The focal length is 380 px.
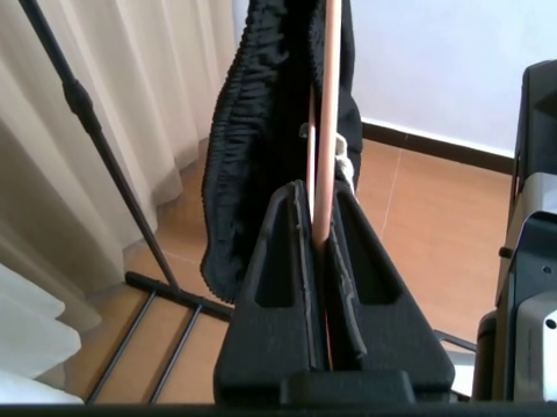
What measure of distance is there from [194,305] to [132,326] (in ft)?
0.64

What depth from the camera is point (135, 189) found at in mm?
1164

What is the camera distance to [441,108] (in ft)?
4.70

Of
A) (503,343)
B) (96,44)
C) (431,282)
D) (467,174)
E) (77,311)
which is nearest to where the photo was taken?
(503,343)

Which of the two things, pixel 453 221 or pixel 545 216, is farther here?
pixel 453 221

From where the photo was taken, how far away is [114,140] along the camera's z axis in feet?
3.27

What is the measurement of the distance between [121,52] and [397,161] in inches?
44.71

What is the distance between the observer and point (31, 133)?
0.76 metres

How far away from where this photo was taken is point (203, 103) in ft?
4.95

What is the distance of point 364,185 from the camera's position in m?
1.52

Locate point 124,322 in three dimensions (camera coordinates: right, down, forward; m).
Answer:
(-0.477, 0.357, 1.187)

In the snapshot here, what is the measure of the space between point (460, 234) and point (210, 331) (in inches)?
37.56

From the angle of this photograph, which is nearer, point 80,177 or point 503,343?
point 503,343

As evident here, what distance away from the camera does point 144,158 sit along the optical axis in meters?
1.23

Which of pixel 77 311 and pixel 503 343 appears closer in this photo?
pixel 503 343

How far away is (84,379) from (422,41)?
1.50 m

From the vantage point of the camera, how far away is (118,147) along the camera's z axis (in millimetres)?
1018

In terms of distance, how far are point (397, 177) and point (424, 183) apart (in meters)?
0.11

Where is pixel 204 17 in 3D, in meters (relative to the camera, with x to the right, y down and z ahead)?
(-0.251, -0.661, 1.306)

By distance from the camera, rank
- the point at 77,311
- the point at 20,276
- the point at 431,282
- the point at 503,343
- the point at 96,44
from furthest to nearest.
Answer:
the point at 431,282 > the point at 77,311 > the point at 96,44 > the point at 20,276 > the point at 503,343

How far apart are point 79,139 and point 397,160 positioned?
120.9 cm

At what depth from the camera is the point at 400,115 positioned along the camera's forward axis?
1.52 meters

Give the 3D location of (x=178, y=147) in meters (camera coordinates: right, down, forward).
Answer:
(-0.367, -0.227, 1.411)
